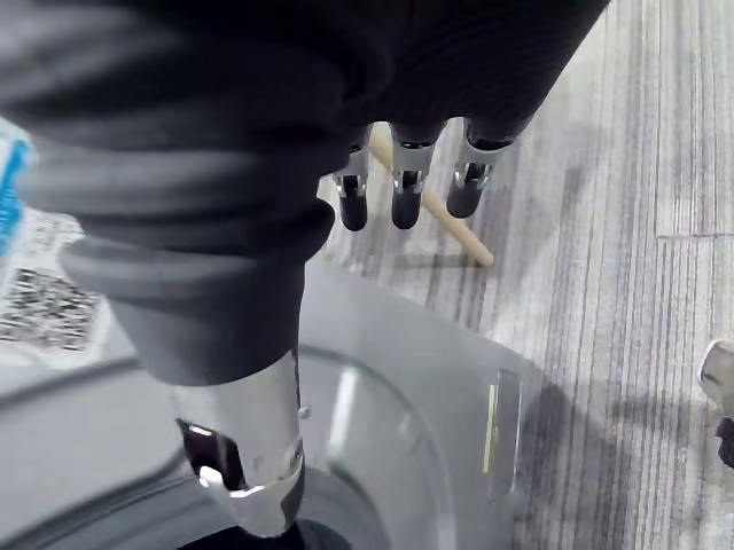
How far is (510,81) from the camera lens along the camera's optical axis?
68mm

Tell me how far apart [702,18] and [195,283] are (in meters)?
0.79

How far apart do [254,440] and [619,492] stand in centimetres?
54.1

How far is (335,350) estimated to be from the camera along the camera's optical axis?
208mm

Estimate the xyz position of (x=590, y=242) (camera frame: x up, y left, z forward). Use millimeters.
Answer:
(67, -340, 509)

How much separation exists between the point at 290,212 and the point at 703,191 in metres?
0.61

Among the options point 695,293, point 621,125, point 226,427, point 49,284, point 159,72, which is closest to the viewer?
point 159,72

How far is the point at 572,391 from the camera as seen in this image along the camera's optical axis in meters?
0.48

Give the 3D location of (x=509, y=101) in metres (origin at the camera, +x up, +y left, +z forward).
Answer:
(0.041, -0.033, 0.077)

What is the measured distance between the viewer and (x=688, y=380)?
409 millimetres

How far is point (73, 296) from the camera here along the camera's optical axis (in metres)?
0.11

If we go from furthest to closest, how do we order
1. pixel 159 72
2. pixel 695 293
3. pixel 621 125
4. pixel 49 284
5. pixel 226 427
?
pixel 621 125
pixel 695 293
pixel 49 284
pixel 226 427
pixel 159 72

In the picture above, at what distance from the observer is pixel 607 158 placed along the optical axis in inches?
20.52

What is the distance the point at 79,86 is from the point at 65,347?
4.03 inches

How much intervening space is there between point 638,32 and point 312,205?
2.500 feet

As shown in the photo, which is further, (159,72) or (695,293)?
(695,293)

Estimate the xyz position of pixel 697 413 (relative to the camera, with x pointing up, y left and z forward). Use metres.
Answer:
(-0.147, -0.396, 0.397)

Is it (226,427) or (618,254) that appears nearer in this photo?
(226,427)

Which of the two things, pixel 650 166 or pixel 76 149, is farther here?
pixel 650 166

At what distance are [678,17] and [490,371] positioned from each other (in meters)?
0.61

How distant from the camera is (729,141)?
43.6 cm

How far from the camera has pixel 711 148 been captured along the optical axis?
0.45m

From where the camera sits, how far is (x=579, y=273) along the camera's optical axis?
50.7 cm
